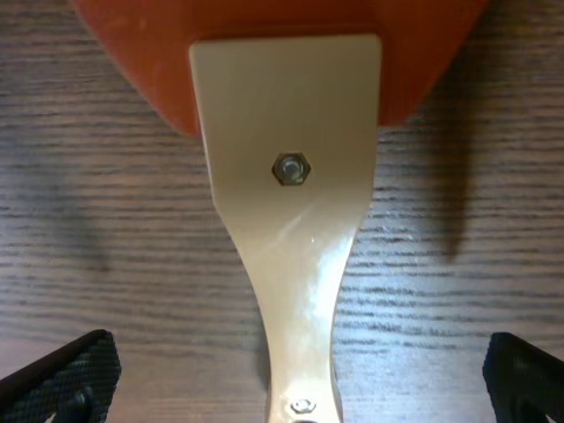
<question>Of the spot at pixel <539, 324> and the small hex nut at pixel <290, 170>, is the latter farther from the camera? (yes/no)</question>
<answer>No.</answer>
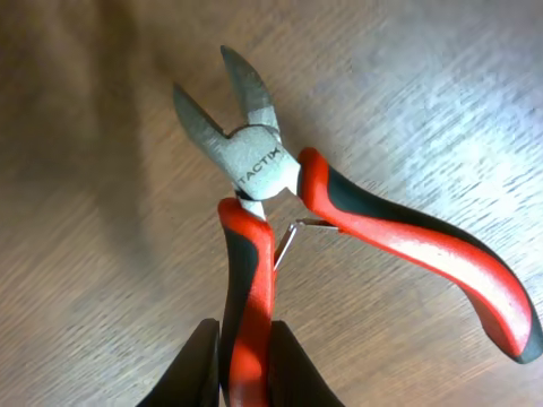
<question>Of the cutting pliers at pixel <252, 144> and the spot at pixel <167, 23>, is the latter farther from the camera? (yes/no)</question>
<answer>Yes.</answer>
